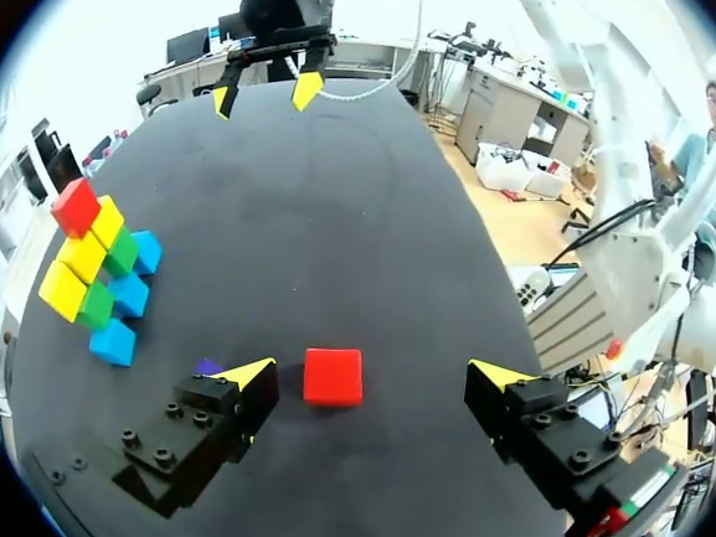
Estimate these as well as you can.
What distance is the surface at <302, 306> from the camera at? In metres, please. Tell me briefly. From where the picture was taken, the surface at <302, 306> is about 0.19 metres away.
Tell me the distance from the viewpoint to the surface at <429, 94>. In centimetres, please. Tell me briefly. The camera is separated from the surface at <429, 94> by 212 centimetres.
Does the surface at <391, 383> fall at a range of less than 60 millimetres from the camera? No
